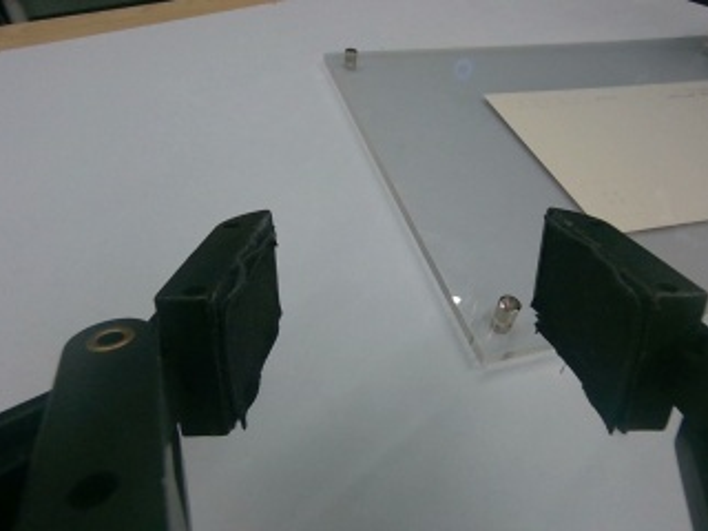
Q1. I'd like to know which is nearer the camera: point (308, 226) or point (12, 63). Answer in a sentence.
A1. That would be point (308, 226).

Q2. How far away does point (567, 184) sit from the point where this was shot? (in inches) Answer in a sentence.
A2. Point (567, 184) sits about 9.4 inches away.

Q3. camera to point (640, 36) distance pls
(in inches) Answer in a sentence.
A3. Point (640, 36) sits about 16.2 inches away.

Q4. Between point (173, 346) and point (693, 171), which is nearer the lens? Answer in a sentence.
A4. Point (173, 346) is in front.

